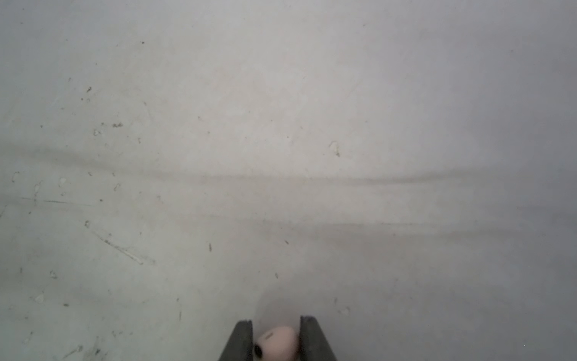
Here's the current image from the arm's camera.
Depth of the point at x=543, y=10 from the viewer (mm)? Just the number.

121

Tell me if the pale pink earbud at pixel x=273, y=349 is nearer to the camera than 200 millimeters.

yes

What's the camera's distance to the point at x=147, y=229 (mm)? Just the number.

113

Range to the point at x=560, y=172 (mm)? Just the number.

100

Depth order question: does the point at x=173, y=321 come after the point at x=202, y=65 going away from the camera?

no

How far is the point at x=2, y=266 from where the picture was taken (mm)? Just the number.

117

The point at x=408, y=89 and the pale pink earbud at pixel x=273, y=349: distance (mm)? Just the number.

112

